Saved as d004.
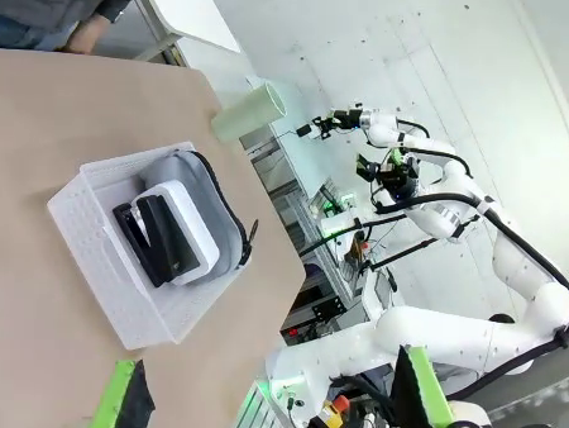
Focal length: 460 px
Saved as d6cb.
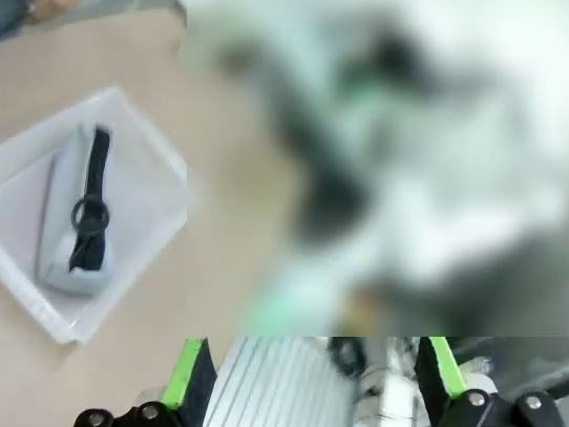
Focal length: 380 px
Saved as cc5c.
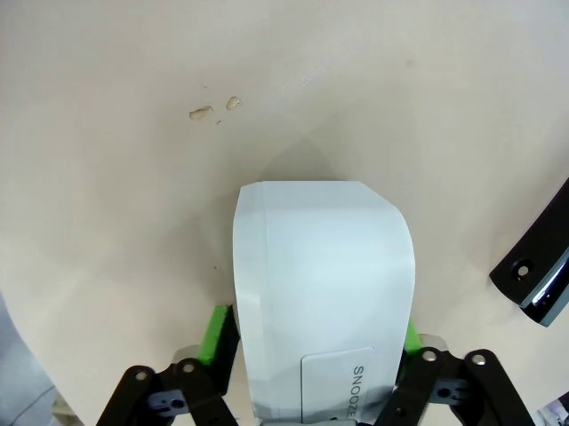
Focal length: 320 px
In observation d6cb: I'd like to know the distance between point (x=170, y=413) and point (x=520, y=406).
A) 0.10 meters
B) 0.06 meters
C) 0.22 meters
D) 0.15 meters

A

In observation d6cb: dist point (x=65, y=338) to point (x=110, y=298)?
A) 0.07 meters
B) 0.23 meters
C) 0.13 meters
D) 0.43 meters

A

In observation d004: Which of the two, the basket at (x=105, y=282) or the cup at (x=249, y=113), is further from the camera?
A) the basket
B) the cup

B

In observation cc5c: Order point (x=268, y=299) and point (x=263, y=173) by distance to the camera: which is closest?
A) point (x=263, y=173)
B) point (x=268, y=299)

B

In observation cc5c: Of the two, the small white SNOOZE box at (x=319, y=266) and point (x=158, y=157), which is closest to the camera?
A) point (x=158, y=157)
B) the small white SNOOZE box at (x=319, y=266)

B

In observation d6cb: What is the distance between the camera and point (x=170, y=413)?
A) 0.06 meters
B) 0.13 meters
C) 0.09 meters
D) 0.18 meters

C

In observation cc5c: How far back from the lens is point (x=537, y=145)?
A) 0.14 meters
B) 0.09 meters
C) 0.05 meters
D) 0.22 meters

A

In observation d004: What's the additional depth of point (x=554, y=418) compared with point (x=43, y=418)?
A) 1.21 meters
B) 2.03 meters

B

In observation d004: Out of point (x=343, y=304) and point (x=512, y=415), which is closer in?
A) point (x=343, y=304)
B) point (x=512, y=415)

A

